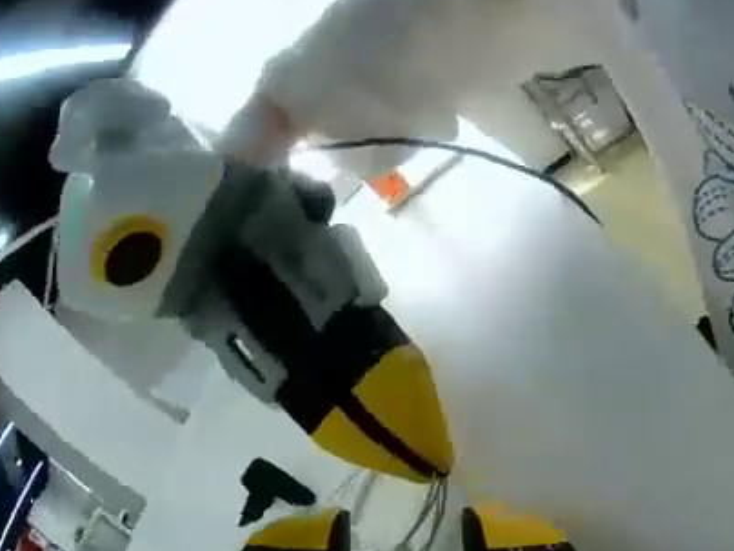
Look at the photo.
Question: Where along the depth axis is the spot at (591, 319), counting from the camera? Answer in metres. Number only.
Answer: 0.135

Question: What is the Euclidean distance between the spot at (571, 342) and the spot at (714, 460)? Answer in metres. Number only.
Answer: 0.080

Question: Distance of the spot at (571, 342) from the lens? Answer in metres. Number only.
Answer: 0.137

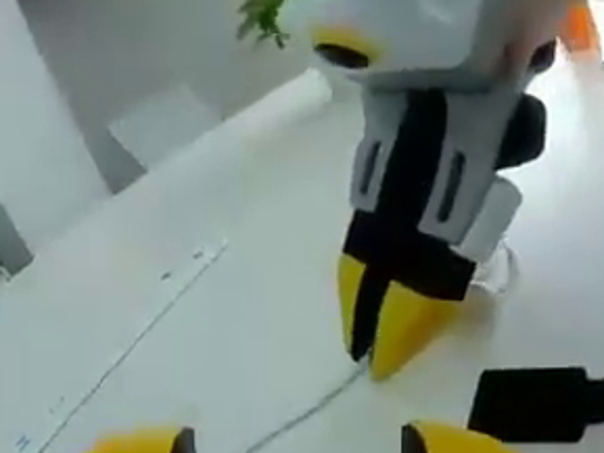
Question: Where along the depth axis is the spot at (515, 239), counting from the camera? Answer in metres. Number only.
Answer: 0.222

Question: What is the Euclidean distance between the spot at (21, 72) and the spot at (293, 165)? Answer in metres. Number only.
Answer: 2.602

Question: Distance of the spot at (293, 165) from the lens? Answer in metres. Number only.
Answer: 0.506

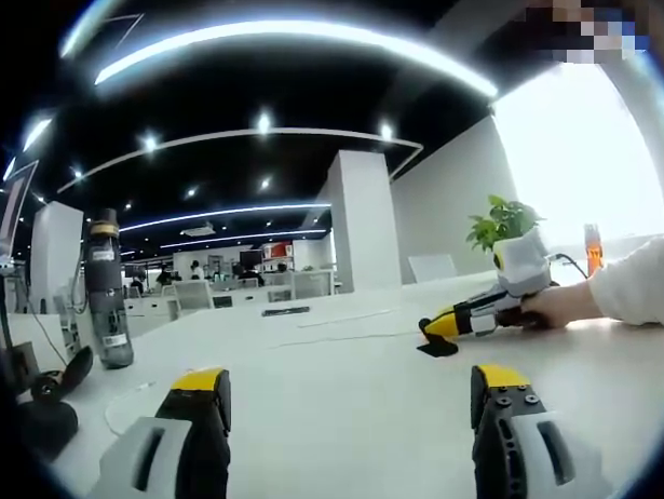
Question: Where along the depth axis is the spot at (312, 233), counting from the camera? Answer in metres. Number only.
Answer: 5.250

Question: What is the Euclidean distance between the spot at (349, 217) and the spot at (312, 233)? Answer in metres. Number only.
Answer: 2.364

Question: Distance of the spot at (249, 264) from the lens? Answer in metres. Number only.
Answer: 3.879

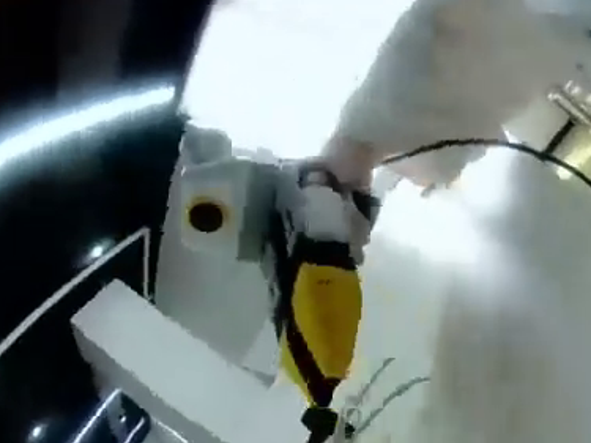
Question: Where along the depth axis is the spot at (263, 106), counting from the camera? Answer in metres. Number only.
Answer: 2.102

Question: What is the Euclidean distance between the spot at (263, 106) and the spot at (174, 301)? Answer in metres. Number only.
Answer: 2.191

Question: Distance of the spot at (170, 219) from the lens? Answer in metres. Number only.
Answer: 2.871

